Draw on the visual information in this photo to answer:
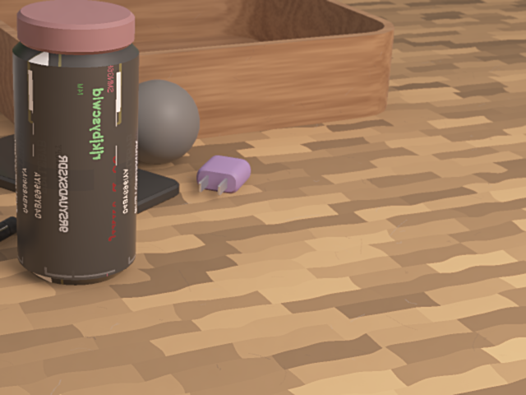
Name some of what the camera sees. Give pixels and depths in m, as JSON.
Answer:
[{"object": "jar", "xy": [76, 140], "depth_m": 0.571}, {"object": "ball", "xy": [165, 122], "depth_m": 0.749}]

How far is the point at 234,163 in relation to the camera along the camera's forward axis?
0.747m

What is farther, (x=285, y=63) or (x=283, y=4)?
(x=283, y=4)

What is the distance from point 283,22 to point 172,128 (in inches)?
13.25

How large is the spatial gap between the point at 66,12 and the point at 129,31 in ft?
0.109

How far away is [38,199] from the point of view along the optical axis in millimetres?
587

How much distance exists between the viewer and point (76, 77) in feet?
1.835

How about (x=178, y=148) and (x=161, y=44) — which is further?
(x=161, y=44)

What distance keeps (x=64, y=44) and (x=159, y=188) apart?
0.594ft

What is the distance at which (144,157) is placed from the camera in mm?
764

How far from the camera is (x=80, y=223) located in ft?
1.929

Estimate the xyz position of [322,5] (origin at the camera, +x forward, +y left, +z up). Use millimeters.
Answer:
(997, -51, 166)

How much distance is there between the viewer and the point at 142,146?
0.755 metres

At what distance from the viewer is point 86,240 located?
0.592 meters

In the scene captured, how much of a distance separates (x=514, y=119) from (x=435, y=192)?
19.2cm

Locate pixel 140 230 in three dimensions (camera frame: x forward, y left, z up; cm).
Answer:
(67.9, 7.2, -1.9)

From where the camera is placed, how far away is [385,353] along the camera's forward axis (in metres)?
0.558

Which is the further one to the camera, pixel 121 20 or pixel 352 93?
pixel 352 93
